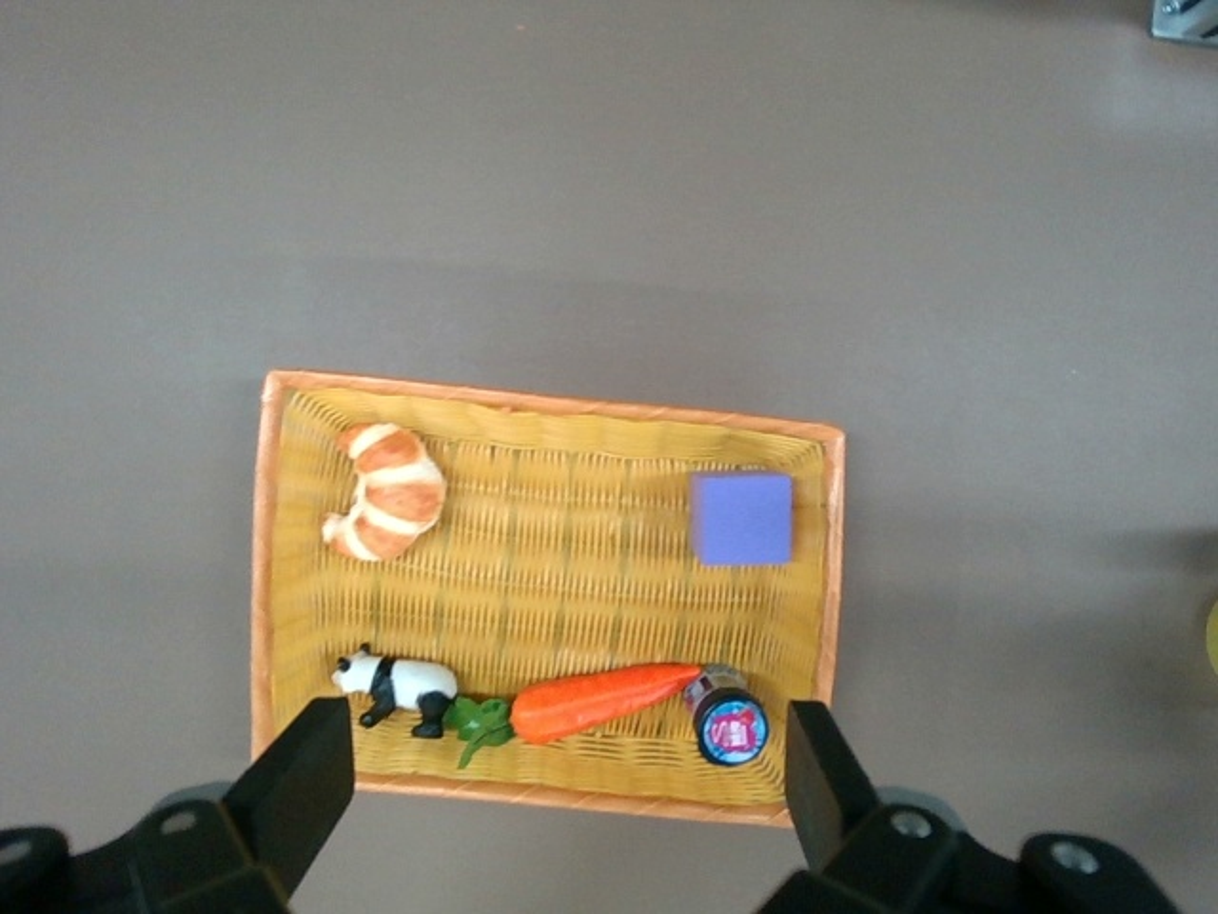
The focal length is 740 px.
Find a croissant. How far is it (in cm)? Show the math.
Pixel: (400, 484)
Endpoints: (375, 560), (398, 427)
Apparent span = sqrt((398 - 375)^2 + (560 - 427)^2) = 135 px
Actual span: about 9.5 cm
Distance from the camera = focal length * actual span / apparent span = 740 * 9.5 / 135 = 52.1 cm
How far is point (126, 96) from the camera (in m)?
0.540
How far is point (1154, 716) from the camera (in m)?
0.588
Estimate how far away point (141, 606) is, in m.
0.558
